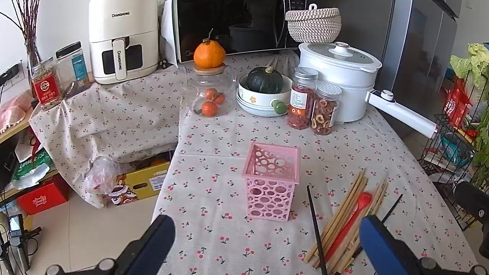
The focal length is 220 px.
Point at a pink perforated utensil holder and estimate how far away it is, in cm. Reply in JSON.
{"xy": [274, 195], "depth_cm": 30.8}
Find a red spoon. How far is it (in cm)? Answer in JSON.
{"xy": [364, 198], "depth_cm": 38.1}
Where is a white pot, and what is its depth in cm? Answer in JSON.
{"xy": [340, 64], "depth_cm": 45.8}
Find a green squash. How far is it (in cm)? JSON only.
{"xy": [264, 80], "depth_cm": 54.5}
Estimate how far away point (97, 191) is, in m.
0.52
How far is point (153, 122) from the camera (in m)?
0.65
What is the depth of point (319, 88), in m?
0.47
